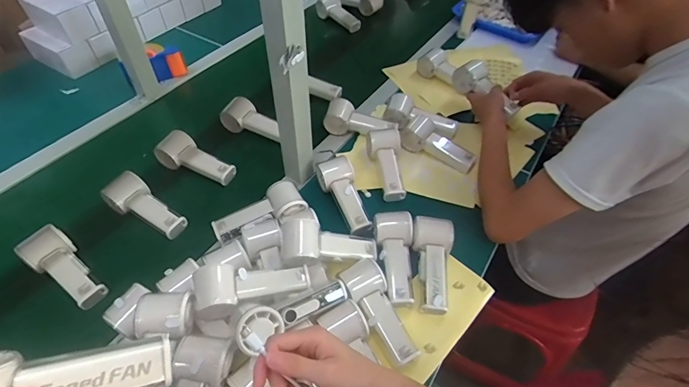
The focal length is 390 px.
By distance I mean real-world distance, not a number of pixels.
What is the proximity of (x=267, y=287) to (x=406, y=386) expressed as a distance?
22.7 cm

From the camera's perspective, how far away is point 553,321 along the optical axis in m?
0.87

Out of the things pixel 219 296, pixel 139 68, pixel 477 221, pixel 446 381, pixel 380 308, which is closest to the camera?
pixel 219 296

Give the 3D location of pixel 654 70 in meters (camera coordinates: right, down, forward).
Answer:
(0.411, -0.164, 0.510)

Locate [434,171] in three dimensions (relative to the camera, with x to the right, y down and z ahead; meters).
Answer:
(0.181, -0.045, 0.772)

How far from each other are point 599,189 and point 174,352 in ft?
1.93

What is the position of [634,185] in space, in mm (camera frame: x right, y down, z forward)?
(386, -11, 512)

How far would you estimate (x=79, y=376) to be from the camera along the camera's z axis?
28.9cm

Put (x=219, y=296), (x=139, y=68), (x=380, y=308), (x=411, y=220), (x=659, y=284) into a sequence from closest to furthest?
(x=219, y=296) < (x=380, y=308) < (x=411, y=220) < (x=139, y=68) < (x=659, y=284)

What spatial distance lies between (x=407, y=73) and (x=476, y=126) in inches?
9.33

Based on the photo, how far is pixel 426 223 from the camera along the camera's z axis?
0.62m

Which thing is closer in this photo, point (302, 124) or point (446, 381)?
point (302, 124)

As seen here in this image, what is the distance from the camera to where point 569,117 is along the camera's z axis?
111.3 cm

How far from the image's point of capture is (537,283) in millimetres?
788

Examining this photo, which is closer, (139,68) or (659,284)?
(139,68)

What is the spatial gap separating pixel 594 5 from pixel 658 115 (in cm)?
18.8

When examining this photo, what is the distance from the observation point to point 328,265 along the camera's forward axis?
0.61 m

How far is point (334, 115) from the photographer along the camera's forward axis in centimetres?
78.9

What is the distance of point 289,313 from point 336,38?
1075 mm

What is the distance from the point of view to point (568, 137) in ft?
3.94

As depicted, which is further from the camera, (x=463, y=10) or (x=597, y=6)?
(x=463, y=10)

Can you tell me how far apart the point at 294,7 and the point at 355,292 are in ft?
1.28

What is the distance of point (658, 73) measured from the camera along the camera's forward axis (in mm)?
493
